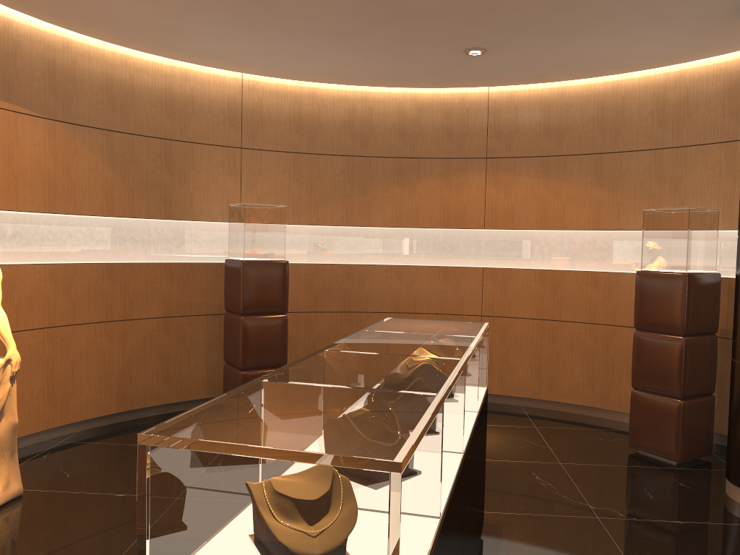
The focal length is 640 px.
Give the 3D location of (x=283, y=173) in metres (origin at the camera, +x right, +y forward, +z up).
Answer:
(-0.89, 6.62, 1.08)

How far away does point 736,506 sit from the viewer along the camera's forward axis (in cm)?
420

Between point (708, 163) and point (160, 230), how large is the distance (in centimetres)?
493

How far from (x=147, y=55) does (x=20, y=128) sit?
142 centimetres

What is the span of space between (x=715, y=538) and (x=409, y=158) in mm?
4475

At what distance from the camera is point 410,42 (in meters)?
5.21

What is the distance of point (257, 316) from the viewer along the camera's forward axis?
5712 mm

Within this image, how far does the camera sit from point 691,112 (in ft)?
18.6

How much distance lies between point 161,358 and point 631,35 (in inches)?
193

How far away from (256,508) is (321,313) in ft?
18.0

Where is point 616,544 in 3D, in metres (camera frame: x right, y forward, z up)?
(1.39, 3.61, -1.51)

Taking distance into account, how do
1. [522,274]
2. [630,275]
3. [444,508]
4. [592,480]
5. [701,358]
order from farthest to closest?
[522,274]
[630,275]
[701,358]
[592,480]
[444,508]

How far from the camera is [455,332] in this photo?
128 inches

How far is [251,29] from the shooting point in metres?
5.00

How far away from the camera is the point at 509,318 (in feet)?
22.0

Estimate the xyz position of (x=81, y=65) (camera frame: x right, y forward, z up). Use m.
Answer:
(-2.39, 5.31, 1.76)

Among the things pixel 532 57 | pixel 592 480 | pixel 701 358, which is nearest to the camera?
pixel 592 480

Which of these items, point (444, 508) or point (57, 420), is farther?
point (57, 420)

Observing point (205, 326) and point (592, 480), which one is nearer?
point (592, 480)

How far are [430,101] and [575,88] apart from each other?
147 centimetres

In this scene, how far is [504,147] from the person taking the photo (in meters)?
6.67

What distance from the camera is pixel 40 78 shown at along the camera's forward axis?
501cm

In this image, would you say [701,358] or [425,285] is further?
[425,285]
